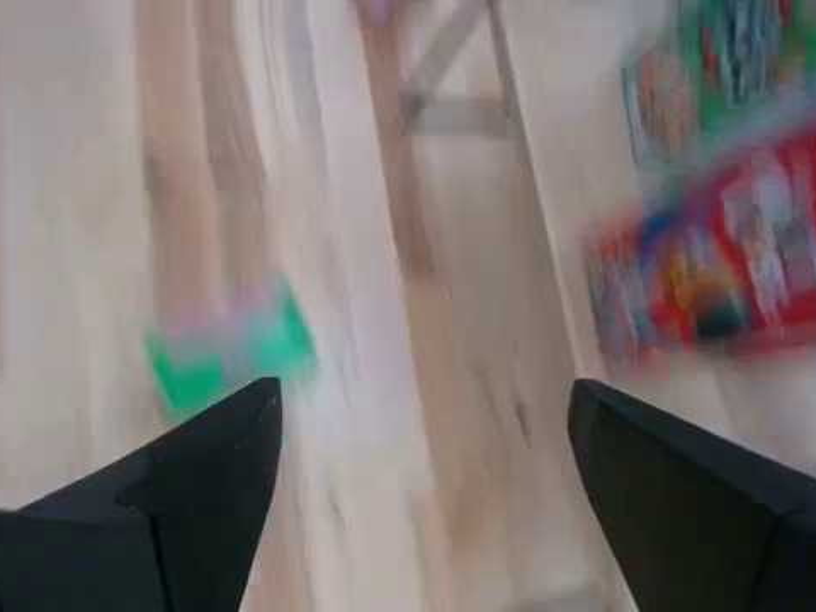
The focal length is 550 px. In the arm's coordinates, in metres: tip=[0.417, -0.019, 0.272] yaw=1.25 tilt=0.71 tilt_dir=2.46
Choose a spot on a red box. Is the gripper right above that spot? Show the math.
Red box: at (765, 269)
Where the gripper would land: (273, 456)
Error right in the picture ≈ 0.146 m
Error up in the picture ≈ 0.058 m
Picture right, in the arm's axes = (cos(yaw), sin(yaw)) = (cos(1.25), sin(1.25)) = (0.315, 0.949)
Picture up, in the arm's axes = (-sin(yaw), cos(yaw)) = (-0.949, 0.315)
Move = error right × picture right + error up × picture up = 0.146 × (0.315, 0.949) + 0.058 × (-0.949, 0.315) = (-0.009, 0.157) m
Target = tip + move = (0.417, -0.019) + (-0.009, 0.157) = (0.408, 0.138) m
Length of the move = √((-0.009)² + 0.157²) = 0.157 m
Lined up (within 0.02 m)? 0.157 ≥ 0.02, so no
